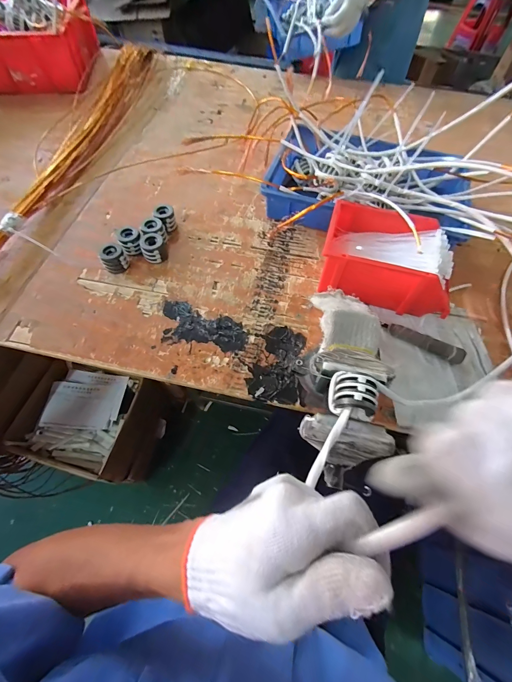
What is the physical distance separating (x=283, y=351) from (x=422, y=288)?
0.861ft

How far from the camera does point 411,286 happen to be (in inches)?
20.70

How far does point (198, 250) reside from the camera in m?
0.670

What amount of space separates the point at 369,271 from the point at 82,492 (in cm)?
117.2

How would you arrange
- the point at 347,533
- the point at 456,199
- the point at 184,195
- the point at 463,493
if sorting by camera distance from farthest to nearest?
1. the point at 184,195
2. the point at 456,199
3. the point at 347,533
4. the point at 463,493

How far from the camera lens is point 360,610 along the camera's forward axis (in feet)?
0.490

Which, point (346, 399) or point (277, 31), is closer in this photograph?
point (346, 399)

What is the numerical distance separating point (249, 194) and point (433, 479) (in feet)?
2.542

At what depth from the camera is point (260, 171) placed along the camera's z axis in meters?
0.819

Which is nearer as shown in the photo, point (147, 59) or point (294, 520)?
point (294, 520)

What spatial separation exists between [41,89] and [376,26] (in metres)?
1.251

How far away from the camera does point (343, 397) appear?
0.357 metres

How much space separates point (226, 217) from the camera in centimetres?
72.7

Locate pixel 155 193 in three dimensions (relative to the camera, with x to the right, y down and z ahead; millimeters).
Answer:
(-260, -384, 778)

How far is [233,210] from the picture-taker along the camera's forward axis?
2.429 feet

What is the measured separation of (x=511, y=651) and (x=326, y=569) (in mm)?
922

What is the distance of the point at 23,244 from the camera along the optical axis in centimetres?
65.8

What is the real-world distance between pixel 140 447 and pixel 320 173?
98.2cm

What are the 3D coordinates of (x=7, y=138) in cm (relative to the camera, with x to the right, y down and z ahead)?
(-77.5, -63.0, 93.4)

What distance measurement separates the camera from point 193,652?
0.943 ft

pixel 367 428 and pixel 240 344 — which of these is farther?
pixel 240 344

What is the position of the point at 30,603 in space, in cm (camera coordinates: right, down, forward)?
(-17.9, 20.9, 23.8)

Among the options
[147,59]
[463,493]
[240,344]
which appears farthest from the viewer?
[147,59]
